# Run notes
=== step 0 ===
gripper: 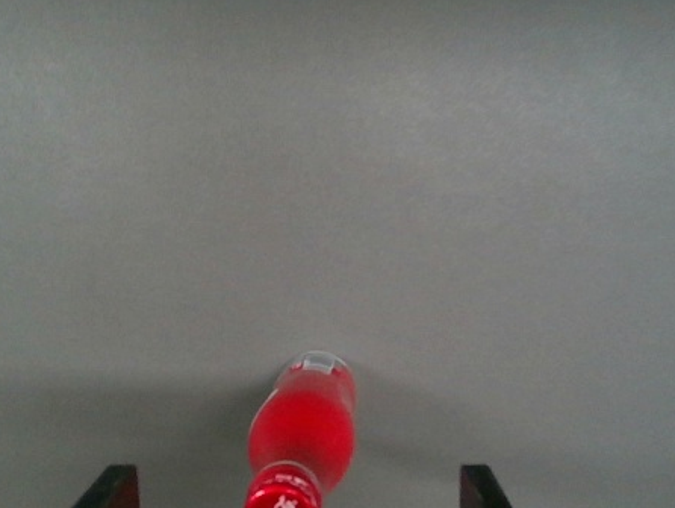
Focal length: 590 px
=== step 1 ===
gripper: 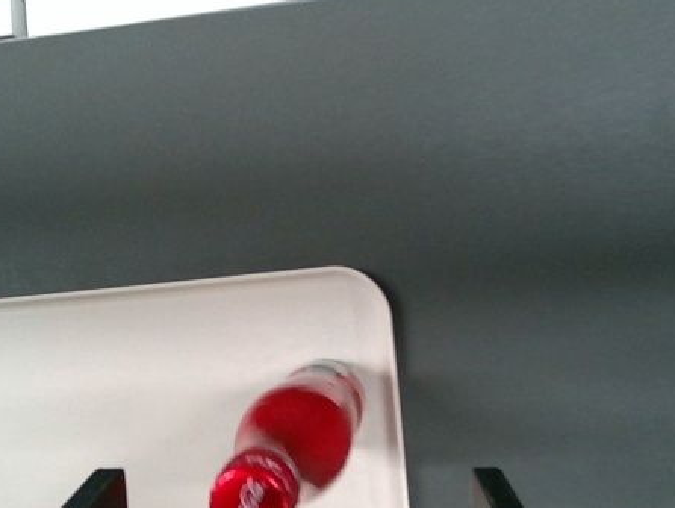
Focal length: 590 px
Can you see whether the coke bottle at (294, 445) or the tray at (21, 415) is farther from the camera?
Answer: The tray
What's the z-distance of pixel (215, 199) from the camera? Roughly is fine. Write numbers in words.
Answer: Thirty-eight centimetres
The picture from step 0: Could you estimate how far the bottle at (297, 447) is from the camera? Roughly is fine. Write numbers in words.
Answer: Twenty-three centimetres
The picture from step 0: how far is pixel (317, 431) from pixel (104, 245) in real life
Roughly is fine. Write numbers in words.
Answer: Twenty-two centimetres
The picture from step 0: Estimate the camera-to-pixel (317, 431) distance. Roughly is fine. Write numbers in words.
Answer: Twenty-five centimetres
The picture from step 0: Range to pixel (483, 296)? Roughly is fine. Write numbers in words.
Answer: Thirty-nine centimetres
